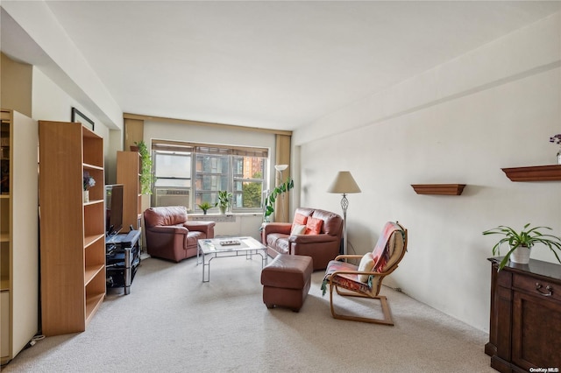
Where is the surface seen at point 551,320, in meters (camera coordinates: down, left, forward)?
(0.87, -1.75, 1.72)

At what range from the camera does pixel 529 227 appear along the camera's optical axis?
2227mm

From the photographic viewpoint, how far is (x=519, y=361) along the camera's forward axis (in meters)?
1.87

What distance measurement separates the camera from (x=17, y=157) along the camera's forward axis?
2.01 metres

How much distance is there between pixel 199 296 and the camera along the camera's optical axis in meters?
3.18

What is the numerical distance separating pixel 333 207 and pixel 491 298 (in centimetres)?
298

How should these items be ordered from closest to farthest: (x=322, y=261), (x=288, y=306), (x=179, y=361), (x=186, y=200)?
(x=179, y=361) < (x=288, y=306) < (x=322, y=261) < (x=186, y=200)

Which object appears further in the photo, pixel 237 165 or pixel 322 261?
pixel 237 165

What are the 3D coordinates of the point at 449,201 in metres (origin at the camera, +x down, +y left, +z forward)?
(0.16, -1.81, 2.88)

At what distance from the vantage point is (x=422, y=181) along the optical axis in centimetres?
318

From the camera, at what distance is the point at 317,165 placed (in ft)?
18.2

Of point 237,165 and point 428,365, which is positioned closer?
point 428,365

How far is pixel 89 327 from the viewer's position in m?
2.45

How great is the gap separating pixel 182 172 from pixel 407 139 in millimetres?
4546

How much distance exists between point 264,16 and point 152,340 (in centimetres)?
282

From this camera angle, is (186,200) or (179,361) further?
(186,200)

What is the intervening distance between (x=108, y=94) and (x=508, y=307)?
5143mm

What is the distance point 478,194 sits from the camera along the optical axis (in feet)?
8.56

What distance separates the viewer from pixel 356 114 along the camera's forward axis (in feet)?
13.7

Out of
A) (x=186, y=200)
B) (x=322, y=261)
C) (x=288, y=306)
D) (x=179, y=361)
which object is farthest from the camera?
(x=186, y=200)

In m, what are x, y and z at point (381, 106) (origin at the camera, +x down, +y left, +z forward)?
(-1.10, -1.38, 3.66)

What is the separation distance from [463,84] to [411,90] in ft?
2.03

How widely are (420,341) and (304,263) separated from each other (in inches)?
53.0
